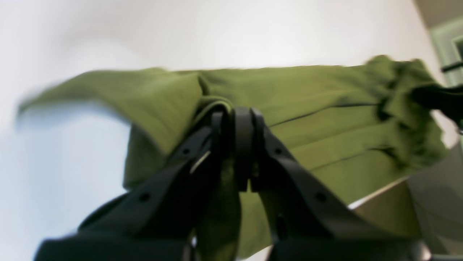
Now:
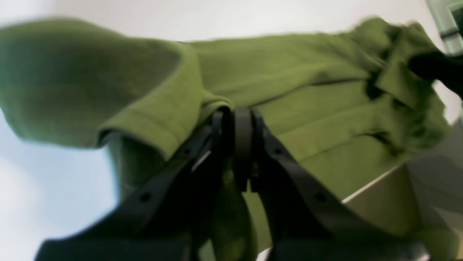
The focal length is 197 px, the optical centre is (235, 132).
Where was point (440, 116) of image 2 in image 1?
[439, 140]
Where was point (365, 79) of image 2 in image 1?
[375, 105]
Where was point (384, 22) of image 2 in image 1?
[391, 60]
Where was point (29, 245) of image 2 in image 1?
hidden
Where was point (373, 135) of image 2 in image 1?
[382, 149]
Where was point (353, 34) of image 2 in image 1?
[366, 68]
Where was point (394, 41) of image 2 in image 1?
[399, 75]
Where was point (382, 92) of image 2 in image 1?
[389, 116]
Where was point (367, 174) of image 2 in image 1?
[377, 182]
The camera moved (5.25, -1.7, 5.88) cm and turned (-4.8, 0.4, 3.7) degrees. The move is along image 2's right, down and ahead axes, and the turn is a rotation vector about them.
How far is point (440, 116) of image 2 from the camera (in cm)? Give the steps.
Match in image 1: (439, 140)
Lens distortion: too large to triangulate
Depth by eye ≈ 33.3 cm
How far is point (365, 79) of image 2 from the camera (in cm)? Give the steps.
Match in image 1: (375, 105)
Lens distortion: small
With the camera's turn undone = (375, 105) rotated by (4.8, -0.4, -3.7) degrees = (373, 79)
Shift in x = 373 - 365 = 8 px, too small to triangulate
Depth by eye ≈ 28.7 cm
